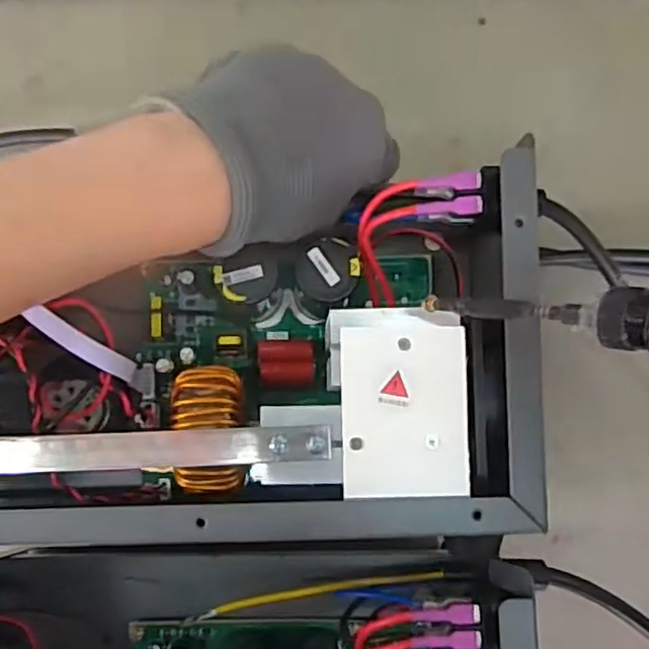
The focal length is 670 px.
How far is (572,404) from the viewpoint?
1.379ft

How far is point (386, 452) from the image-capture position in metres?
0.273

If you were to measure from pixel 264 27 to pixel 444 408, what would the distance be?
0.317 metres

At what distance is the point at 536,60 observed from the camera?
0.479 metres

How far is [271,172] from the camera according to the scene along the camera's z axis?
0.868 feet

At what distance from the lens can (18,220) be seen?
21.1 cm

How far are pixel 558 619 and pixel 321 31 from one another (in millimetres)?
406

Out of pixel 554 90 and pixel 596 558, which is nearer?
pixel 596 558

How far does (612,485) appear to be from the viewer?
1.371 feet

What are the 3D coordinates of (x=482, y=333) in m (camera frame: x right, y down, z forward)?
(0.064, 0.006, 0.282)

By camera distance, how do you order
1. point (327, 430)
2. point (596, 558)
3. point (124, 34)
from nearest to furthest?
point (327, 430) < point (596, 558) < point (124, 34)

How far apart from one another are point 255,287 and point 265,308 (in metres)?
0.045

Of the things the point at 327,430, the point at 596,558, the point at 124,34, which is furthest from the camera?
the point at 124,34

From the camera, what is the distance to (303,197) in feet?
0.911

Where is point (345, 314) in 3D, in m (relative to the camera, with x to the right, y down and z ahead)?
(0.008, -0.002, 0.281)

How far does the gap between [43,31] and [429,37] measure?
0.260 m

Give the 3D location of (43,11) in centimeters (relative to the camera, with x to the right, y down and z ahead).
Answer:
(-19.2, -20.6, 46.9)

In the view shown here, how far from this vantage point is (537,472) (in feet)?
0.876

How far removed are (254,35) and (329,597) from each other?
0.365m

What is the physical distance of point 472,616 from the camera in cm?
26.4

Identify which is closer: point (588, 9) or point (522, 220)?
point (522, 220)

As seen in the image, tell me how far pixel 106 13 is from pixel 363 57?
0.578 ft

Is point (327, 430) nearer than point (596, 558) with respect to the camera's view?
Yes
